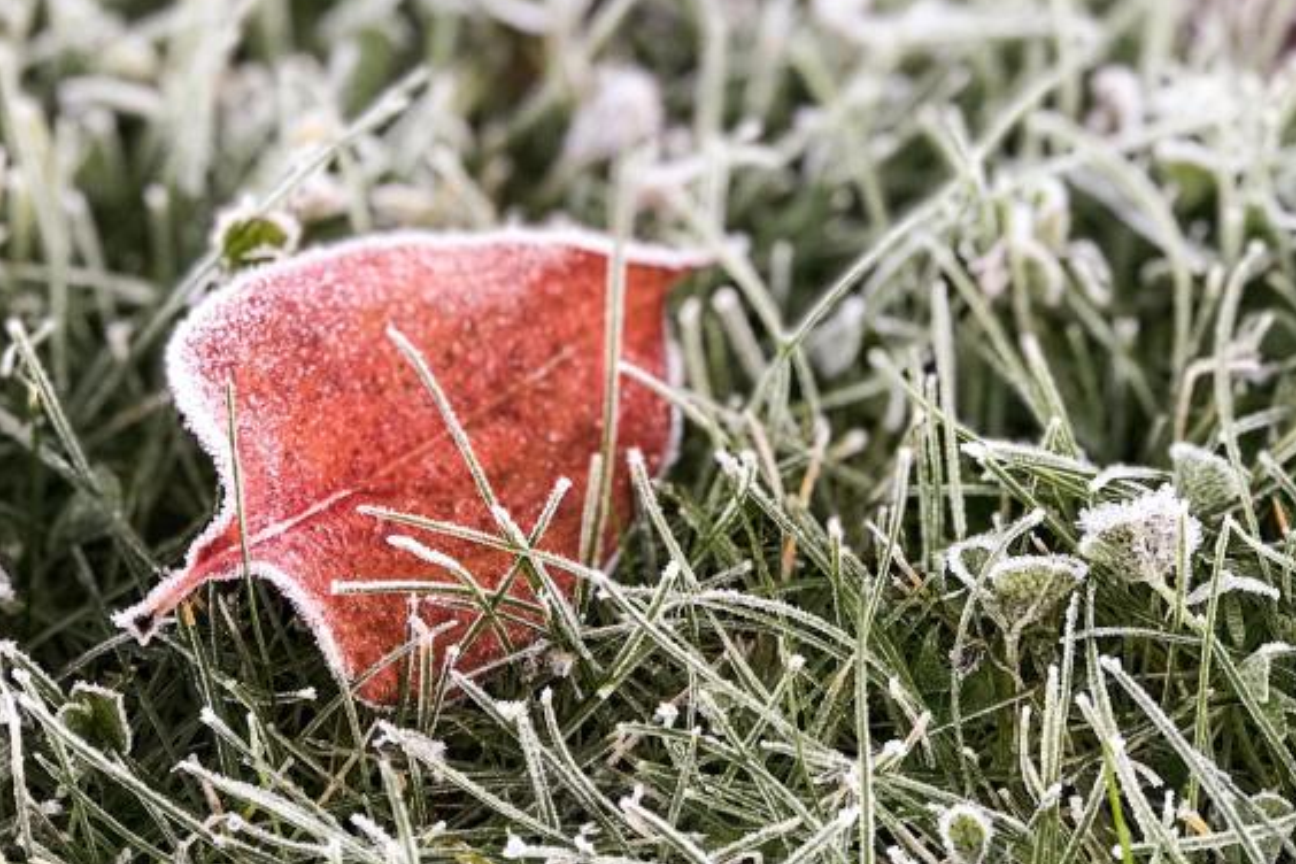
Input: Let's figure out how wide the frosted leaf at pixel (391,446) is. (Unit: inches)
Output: 1.7 in
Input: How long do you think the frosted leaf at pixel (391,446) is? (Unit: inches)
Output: 2.5 in
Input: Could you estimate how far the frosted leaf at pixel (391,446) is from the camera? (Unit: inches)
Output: 12.4 in
